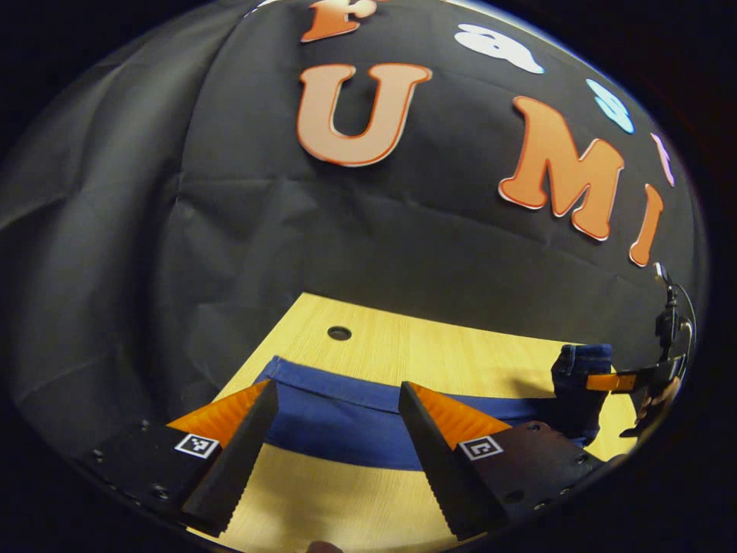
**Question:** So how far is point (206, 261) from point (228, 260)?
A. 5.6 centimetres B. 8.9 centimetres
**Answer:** A.

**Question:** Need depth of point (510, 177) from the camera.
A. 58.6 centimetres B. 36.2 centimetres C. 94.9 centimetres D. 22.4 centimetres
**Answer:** B.

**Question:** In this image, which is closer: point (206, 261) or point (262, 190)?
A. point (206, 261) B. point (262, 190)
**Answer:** B.

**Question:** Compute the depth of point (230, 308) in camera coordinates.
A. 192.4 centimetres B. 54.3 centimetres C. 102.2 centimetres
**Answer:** B.

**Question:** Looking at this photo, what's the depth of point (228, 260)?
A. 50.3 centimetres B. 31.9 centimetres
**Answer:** A.

